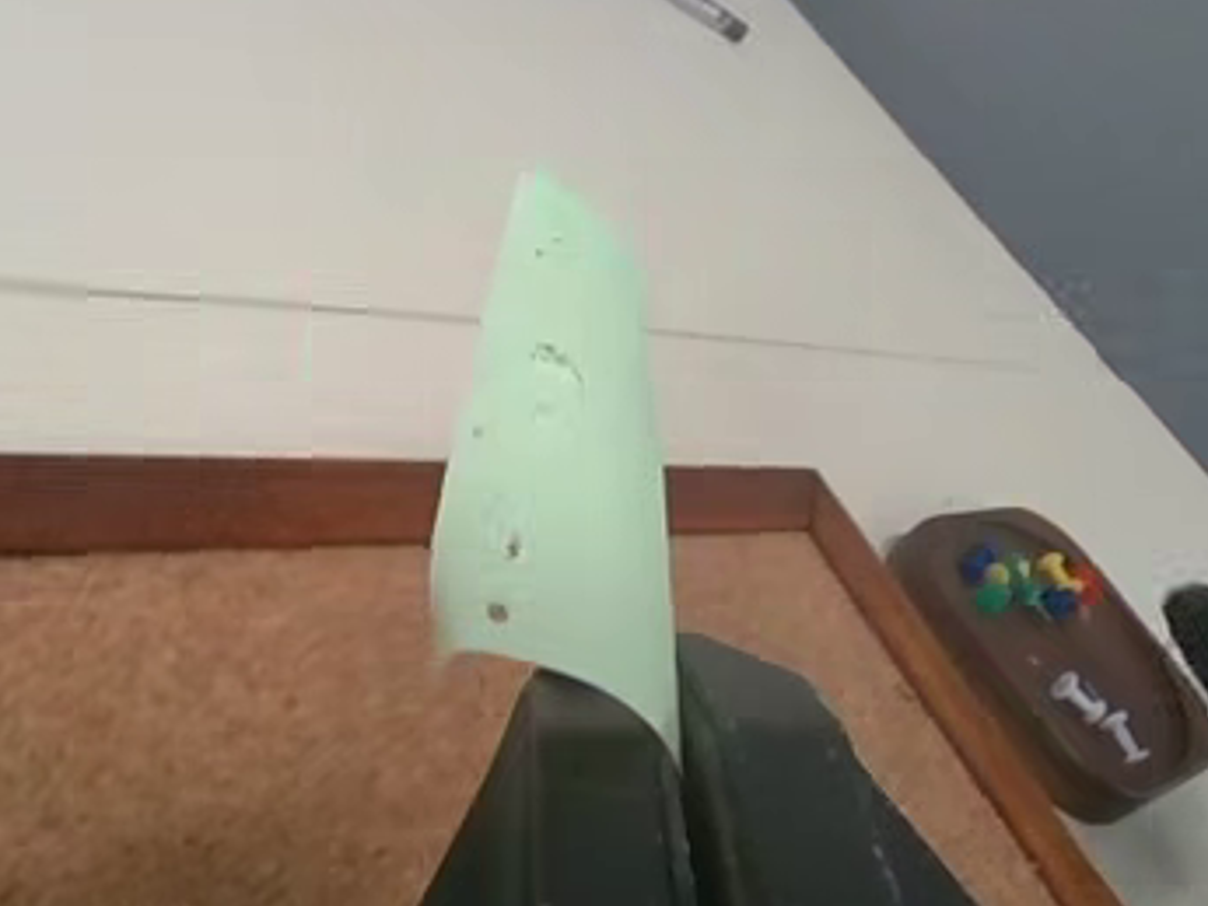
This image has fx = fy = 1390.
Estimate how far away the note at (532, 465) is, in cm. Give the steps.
Physical size ≈ 1.7 cm
Opposite edges: (447, 470), (664, 458)
Apparent size = √((664 − 447)² + (470 − 458)²) = 217 px
Distance from the camera = focal length × physical size ÷ apparent size = 1390 × 1.7 ÷ 217 = 10.9 cm
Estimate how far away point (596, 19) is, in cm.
52.0
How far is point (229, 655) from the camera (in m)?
0.204
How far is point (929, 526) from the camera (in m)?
0.361
